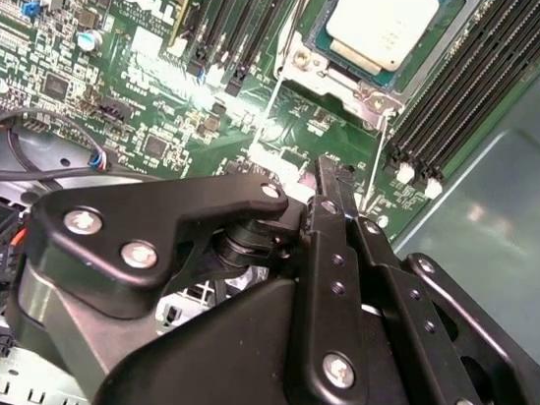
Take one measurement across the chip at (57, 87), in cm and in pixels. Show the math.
Physical size: about 1.2 cm
Edge pixels: (44, 83), (67, 91)
Size in the image = sqrt((67 - 44)^2 + (91 - 83)^2) = 24 px
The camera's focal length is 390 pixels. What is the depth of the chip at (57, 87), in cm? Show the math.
Distance from the camera = focal length * physical size / size in the image = 390 * 1.2 / 24 = 19.5 cm
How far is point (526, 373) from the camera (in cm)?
9.2
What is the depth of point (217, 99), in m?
0.211
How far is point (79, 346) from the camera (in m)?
0.064
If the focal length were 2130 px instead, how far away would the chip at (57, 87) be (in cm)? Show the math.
Distance from the camera = focal length * physical size / size in the image = 2130 * 1.2 / 24 = 106.5 cm
